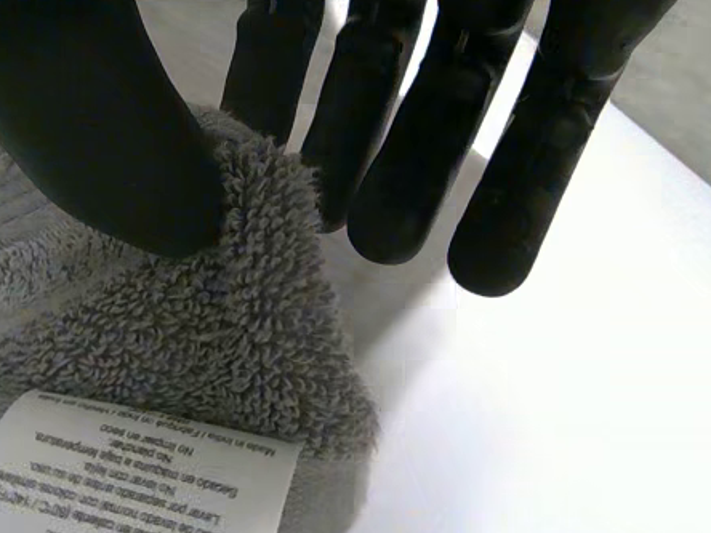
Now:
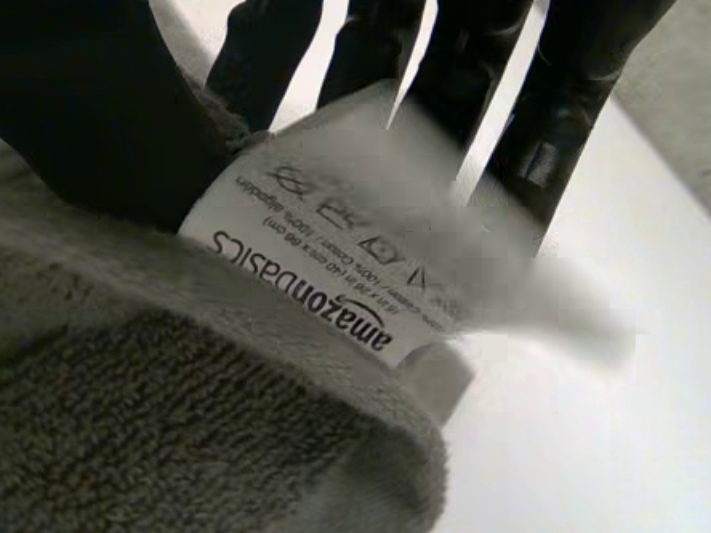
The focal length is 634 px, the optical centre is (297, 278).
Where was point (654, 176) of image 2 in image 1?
out of view
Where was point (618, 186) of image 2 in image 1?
[696, 238]
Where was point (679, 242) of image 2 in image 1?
out of view
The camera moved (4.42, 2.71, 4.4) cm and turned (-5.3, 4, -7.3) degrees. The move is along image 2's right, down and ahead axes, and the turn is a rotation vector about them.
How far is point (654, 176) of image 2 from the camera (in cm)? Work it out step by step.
Same point in image 1: out of view, so can't triangulate
Estimated depth ≈ 49.1 cm
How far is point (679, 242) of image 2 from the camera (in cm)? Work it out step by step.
Same point in image 1: out of view, so can't triangulate
Estimated depth ≈ 45.5 cm
